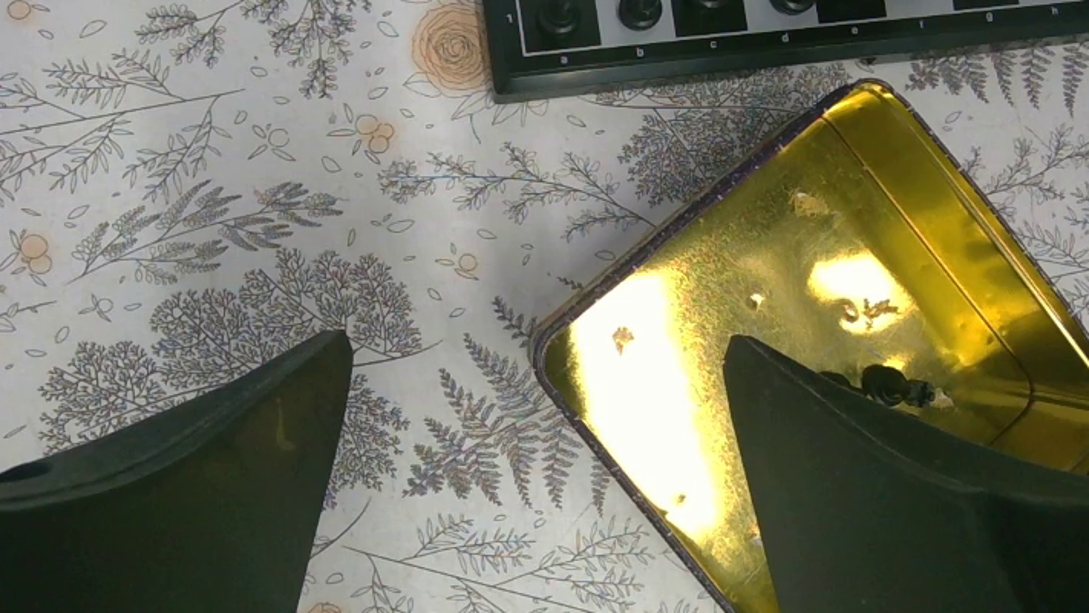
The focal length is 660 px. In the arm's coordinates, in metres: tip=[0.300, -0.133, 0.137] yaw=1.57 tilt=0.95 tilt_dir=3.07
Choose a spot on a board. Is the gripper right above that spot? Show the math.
Board: pixel (1008, 0)
Going straight down, the gripper lands at: (515, 331)
Offset right in the picture ~ 0.218 m
Offset up in the picture ~ 0.145 m
Picture right, in the arm's axes = (cos(yaw), sin(yaw)) = (cos(1.57), sin(1.57)) = (0.001, 1.000)
Picture up, in the arm's axes = (-sin(yaw), cos(yaw)) = (-1.000, 0.001)
Move = offset right * picture right + offset up * picture up = 0.218 * (0.001, 1.000) + 0.145 * (-1.000, 0.001) = (-0.145, 0.218) m
Target = tip + move = (0.300, -0.133) + (-0.145, 0.218) = (0.155, 0.085) m
Distance to move = sqrt((-0.145)**2 + 0.218**2) = 0.262 m
Lined up (within 0.02 m)? 0.262 >= 0.02, so no
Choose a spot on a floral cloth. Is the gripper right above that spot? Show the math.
Floral cloth: pixel (219, 169)
Going straight down, the gripper lands at: (515, 331)
Offset right in the picture ~ -0.123 m
Offset up in the picture ~ 0.067 m
Picture right, in the arm's axes = (cos(yaw), sin(yaw)) = (cos(1.57), sin(1.57)) = (0.001, 1.000)
Picture up, in the arm's axes = (-sin(yaw), cos(yaw)) = (-1.000, 0.001)
Move = offset right * picture right + offset up * picture up = -0.123 * (0.001, 1.000) + 0.067 * (-1.000, 0.001) = (-0.067, -0.123) m
Target = tip + move = (0.300, -0.133) + (-0.067, -0.123) = (0.233, -0.256) m
Distance to move = sqrt((-0.067)**2 + (-0.123)**2) = 0.140 m
Lined up (within 0.02 m)? 0.140 >= 0.02, so no
